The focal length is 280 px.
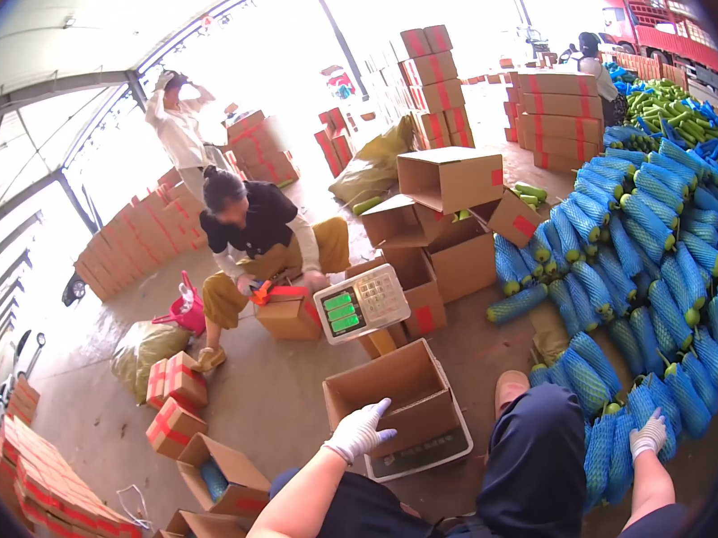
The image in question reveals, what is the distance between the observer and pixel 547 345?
27.84 inches

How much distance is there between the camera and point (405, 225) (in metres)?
1.196

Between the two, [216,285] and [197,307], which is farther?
[197,307]

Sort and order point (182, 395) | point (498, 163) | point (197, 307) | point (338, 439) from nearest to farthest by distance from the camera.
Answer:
point (338, 439), point (498, 163), point (182, 395), point (197, 307)

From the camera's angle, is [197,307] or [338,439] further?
[197,307]

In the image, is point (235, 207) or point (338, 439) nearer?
point (338, 439)

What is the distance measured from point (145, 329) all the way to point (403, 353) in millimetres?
1694

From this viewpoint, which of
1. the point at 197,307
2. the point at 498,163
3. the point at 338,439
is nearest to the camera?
the point at 338,439

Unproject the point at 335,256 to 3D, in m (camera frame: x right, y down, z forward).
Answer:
(-0.102, -0.054, 1.170)

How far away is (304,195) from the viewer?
99.42 inches

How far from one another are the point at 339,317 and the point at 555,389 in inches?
21.69

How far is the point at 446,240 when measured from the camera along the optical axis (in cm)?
91.7

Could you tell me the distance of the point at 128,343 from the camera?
1298 mm

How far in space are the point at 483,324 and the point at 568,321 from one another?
0.318 metres

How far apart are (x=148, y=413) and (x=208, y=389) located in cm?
37.7

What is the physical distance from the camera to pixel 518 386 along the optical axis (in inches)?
24.97

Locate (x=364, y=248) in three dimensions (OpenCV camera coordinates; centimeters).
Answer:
(2.9, -10.9, 150.4)

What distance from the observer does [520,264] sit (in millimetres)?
907

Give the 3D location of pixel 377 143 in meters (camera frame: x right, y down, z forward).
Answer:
(0.137, -0.893, 1.826)

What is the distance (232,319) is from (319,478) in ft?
3.610

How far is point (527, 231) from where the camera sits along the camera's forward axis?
85.6 cm

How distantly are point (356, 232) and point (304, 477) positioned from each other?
4.760 ft

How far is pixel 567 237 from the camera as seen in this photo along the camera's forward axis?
2.551 feet
